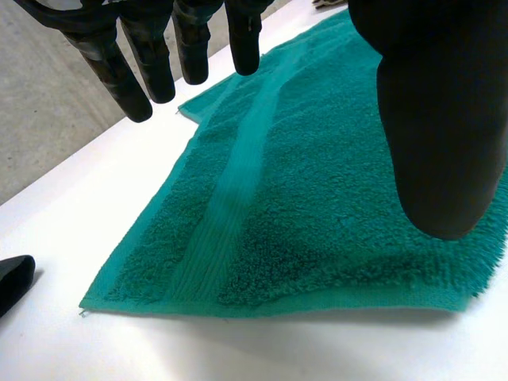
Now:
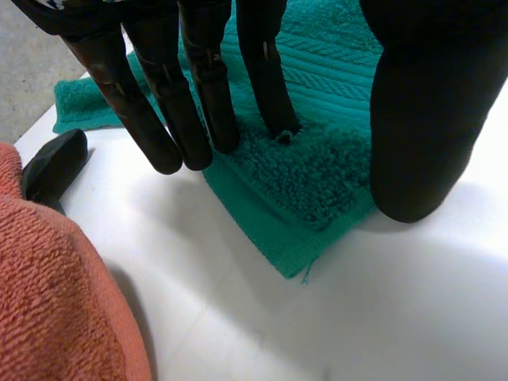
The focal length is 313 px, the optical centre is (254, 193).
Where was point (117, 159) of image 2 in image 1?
[57, 302]
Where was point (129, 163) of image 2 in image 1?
[66, 314]
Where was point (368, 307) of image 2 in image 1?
out of view
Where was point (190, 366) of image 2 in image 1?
out of view
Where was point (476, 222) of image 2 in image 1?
out of view
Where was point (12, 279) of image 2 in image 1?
out of view
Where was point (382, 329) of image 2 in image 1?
out of view
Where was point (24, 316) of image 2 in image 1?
out of view
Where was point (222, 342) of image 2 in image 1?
out of view
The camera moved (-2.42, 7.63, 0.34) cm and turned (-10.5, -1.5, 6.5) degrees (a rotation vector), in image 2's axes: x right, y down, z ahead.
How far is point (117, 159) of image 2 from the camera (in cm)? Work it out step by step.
In image 1: (57, 302)
Lens distortion: small
Corrected for the turn = (57, 302) rotated by (10.5, 1.5, -6.5) degrees = (87, 259)
Shift in y = 259 − 159 = 100 px
Pixels from centre = 259 − 193 = 66 px
Depth = (focal length × move down − pixels from centre × move ahead) ÷ shift = (313 × 7.63 − 66 × 0.34) ÷ 100 = (2388.19 − 22.44) ÷ 100 = 2365.75 ÷ 100 = 23.7 cm
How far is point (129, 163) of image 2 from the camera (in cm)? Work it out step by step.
In image 1: (66, 314)
Lens distortion: small
Corrected for the turn = (66, 314) rotated by (10.5, 1.5, -6.5) degrees = (98, 269)
Shift in y = 269 − 163 = 106 px
Pixels from centre = 269 − 193 = 76 px
Depth = (focal length × move down − pixels from centre × move ahead) ÷ shift = (313 × 7.63 − 76 × 0.34) ÷ 106 = (2388.19 − 25.84) ÷ 106 = 2362.35 ÷ 106 = 22.3 cm
